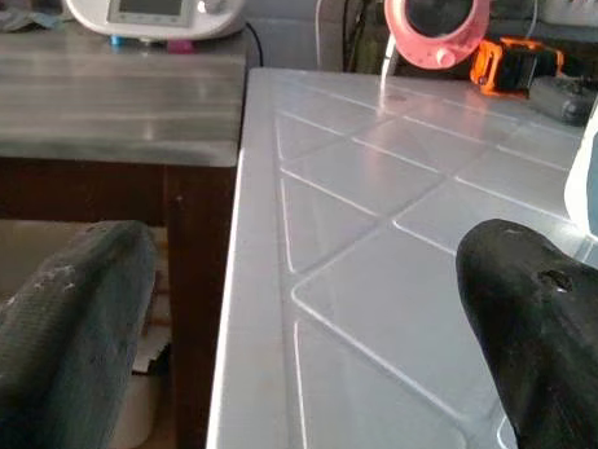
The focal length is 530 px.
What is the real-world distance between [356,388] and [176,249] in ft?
1.006

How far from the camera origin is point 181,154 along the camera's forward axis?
43.3cm

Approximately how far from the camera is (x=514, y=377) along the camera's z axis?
8.1 centimetres

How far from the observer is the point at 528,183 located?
16.70 inches

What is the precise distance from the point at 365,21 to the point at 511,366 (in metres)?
0.815

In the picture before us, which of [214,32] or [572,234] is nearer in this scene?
[572,234]

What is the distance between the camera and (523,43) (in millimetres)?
676

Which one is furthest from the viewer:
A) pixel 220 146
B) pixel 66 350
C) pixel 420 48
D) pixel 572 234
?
pixel 420 48

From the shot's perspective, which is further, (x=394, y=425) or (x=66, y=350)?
(x=394, y=425)

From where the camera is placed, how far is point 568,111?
0.579 meters

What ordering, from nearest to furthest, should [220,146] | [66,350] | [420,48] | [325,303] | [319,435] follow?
[66,350], [319,435], [325,303], [220,146], [420,48]

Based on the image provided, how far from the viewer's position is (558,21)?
0.728 metres

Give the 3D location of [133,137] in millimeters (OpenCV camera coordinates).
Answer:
(-138, -72, 436)

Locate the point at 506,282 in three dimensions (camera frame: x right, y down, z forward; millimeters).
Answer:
(32, 9, 84)

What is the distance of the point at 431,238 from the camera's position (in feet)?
1.075

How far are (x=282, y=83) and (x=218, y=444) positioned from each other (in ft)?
1.772

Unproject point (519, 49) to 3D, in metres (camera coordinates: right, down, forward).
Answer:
(0.270, -0.214, 0.659)

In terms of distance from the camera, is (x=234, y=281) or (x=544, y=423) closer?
(x=544, y=423)

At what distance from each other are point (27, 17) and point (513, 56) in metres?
0.712

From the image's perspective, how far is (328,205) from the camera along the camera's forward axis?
356mm

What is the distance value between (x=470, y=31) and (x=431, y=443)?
624mm

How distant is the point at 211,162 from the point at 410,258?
0.202m

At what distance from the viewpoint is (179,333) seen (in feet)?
1.746
